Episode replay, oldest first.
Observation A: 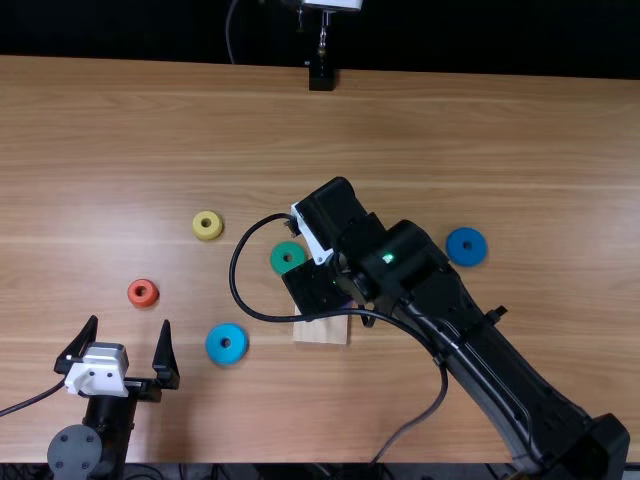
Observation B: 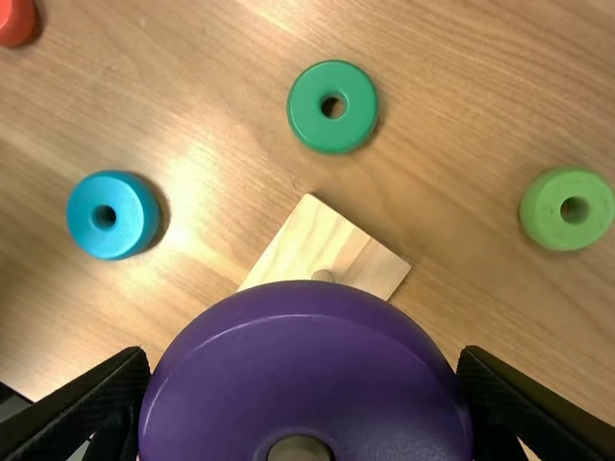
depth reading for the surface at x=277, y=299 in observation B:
7.8 cm
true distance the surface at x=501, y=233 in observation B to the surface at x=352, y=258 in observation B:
10.5 cm
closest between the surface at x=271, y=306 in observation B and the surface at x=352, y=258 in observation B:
The surface at x=271, y=306 in observation B
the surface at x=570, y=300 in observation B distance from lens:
25.6 cm
